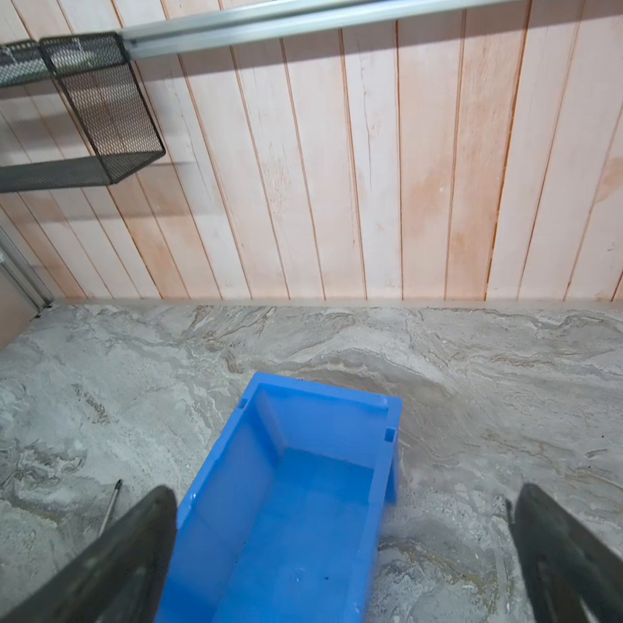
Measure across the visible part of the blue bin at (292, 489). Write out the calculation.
Real span ≈ 15.2 cm
Edges: (188, 491), (379, 529)
Apparent span = √((379 - 188)² + (529 - 491)²) = 195 px
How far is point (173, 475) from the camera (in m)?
0.41
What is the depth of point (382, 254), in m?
0.57
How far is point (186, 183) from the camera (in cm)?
55.5
